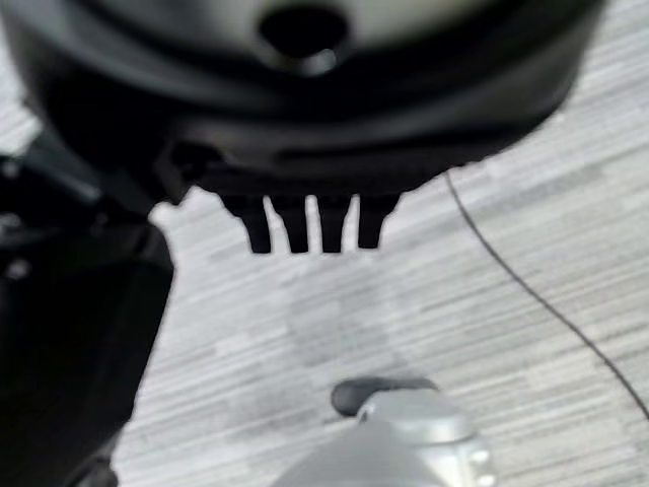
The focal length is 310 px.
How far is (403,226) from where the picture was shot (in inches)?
23.73

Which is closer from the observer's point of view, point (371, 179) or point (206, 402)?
point (371, 179)

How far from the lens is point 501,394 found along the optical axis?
0.535 m

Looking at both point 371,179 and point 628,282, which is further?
point 628,282

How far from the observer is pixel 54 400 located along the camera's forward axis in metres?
0.079

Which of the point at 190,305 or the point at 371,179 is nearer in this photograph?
the point at 371,179

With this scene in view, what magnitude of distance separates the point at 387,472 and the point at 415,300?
0.434 meters

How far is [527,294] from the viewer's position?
54.6 cm

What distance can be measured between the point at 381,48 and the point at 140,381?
12.7 cm

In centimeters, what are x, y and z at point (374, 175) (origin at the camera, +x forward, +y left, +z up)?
(7.5, -1.3, 1.9)

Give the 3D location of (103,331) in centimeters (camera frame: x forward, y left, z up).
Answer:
(8.7, 6.2, -2.2)

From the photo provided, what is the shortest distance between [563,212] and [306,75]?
2.187 ft

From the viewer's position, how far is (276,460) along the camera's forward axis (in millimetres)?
587

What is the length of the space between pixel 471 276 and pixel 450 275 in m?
0.035

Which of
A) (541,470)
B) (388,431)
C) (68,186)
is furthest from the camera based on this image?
(541,470)

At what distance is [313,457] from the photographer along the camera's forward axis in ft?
0.647

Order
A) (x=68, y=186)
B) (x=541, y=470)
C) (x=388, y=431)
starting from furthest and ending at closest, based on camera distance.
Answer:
(x=541, y=470) > (x=388, y=431) > (x=68, y=186)

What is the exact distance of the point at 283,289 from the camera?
632mm

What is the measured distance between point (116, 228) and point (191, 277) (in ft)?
2.179

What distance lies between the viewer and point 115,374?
0.094 m

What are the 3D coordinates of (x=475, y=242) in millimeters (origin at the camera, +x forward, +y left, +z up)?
(574, -284, 20)

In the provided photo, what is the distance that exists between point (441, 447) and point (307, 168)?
0.273m

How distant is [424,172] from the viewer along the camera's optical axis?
75 millimetres
